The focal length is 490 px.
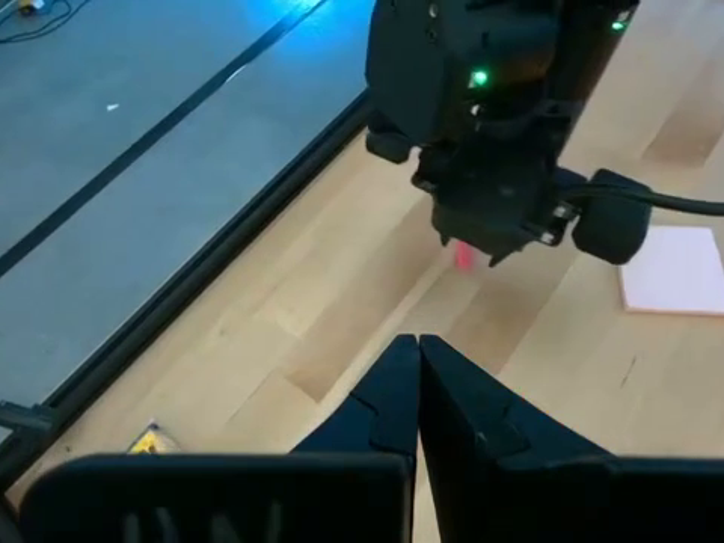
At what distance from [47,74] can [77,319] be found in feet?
4.145

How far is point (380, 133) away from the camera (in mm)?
325

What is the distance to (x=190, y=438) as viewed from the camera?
36.5 cm

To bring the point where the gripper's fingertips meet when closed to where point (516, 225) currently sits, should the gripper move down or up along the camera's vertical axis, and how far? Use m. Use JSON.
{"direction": "up", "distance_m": 0.045}

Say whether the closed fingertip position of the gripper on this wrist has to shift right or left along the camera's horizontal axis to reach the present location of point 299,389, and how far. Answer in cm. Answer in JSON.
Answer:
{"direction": "left", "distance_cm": 6.0}

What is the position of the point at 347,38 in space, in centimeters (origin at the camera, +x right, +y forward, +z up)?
(-5.7, 199.5, 95.0)

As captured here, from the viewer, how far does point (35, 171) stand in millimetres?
1741

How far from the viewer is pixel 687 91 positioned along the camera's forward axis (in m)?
0.475

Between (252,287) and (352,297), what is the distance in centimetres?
8.8

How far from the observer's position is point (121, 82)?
1.973 m

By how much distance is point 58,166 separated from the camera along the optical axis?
5.714 ft

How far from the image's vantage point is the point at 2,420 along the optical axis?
1.162ft

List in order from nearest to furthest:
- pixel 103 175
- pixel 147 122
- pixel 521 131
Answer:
pixel 521 131
pixel 103 175
pixel 147 122

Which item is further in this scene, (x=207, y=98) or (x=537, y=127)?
(x=207, y=98)

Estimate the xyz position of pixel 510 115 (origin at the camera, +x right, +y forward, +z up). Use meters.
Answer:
(0.074, 0.241, 0.077)

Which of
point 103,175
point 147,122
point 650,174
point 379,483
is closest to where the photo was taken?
point 379,483

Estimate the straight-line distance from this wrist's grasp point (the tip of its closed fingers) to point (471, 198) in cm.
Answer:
17.6

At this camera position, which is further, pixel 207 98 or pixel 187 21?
pixel 187 21

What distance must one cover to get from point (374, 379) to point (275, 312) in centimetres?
33.6

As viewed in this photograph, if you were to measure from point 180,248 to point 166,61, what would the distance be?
100.2 cm

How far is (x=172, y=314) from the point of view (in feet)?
1.352

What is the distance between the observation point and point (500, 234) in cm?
27.0

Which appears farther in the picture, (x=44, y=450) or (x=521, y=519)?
(x=44, y=450)

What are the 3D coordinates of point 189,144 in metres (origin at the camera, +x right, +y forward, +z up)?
(-0.608, 1.736, 0.449)

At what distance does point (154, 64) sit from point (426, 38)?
7.093ft

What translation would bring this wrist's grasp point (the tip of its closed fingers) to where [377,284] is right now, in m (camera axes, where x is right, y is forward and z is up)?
(0.001, 0.301, 0.009)

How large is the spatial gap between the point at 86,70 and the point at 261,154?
97.9cm
